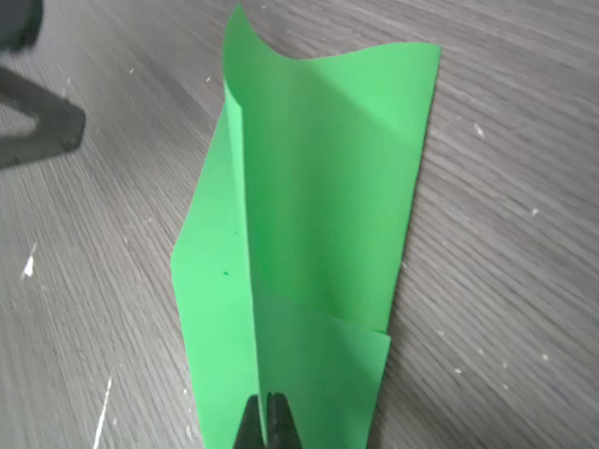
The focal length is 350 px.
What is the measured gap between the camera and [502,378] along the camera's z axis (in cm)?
9.9

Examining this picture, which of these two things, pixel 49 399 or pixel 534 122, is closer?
pixel 534 122

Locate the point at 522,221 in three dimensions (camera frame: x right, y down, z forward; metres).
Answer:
(0.065, -0.001, 0.108)

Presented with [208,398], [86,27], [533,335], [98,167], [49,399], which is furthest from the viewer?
[86,27]

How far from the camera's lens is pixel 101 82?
0.221 m

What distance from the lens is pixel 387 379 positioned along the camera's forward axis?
10.8cm

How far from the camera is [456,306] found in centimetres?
10.8

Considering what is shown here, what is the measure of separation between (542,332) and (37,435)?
199 millimetres

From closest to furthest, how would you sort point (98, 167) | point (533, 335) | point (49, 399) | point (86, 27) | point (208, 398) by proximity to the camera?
point (533, 335) → point (208, 398) → point (49, 399) → point (98, 167) → point (86, 27)

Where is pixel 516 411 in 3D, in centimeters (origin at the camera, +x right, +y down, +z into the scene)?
(5.5, 4.5, 9.6)

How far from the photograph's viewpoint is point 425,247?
0.116 m

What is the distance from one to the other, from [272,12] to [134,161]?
10.4 centimetres

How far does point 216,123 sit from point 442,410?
0.462 ft

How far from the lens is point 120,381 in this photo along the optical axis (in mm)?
144

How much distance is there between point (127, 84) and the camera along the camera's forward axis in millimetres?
209

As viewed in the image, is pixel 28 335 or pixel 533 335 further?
pixel 28 335

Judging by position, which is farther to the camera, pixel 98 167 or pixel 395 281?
pixel 98 167

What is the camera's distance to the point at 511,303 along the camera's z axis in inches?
4.05

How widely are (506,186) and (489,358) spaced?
4.8cm

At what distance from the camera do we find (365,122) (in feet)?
0.439

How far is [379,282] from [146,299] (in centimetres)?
10.1

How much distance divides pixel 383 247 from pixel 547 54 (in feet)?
0.262

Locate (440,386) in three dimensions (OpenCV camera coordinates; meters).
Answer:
(0.039, 0.042, 0.103)
